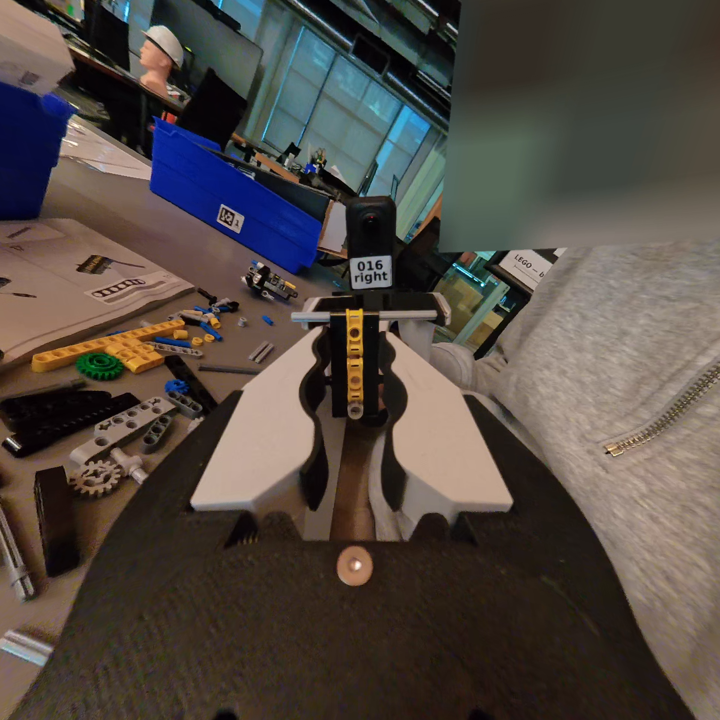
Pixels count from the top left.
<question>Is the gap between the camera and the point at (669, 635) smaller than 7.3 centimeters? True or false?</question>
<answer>False.</answer>
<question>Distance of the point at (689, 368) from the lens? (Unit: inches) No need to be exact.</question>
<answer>6 inches.</answer>
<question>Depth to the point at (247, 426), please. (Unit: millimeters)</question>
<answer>82 millimeters.</answer>
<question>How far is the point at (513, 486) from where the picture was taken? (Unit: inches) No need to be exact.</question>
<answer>3 inches.</answer>
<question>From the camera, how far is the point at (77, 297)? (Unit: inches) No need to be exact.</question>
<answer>9 inches.</answer>
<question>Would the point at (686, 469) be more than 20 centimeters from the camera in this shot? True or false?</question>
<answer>False.</answer>
